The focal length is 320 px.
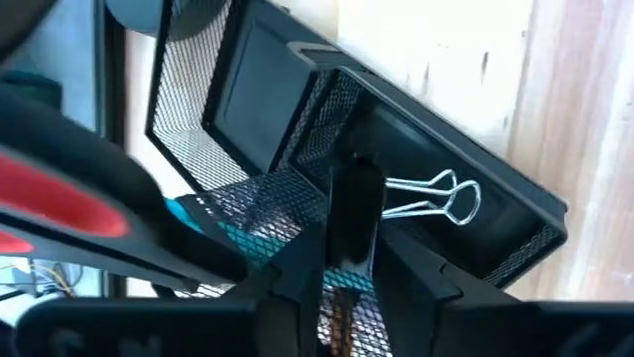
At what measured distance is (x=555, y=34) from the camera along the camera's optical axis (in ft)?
0.444

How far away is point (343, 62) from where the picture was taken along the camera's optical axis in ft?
0.556

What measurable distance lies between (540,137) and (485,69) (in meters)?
0.039

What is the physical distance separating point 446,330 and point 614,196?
0.127m

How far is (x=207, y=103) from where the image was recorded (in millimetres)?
248

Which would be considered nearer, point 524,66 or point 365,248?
point 365,248

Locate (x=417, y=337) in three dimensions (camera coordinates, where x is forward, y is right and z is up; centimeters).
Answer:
(6.7, 2.1, -3.3)

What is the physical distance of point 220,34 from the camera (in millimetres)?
233

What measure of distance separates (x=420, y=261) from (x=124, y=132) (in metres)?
0.323

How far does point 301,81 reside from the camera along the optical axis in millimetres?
201

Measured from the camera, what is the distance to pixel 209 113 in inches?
9.75

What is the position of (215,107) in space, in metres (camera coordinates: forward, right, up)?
(0.244, -0.077, 0.053)

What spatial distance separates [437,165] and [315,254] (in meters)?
0.109

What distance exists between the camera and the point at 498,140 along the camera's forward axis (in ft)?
0.491

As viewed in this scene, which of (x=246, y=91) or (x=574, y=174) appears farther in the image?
(x=246, y=91)

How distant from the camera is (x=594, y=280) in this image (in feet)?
0.447

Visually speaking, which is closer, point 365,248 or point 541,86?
point 365,248
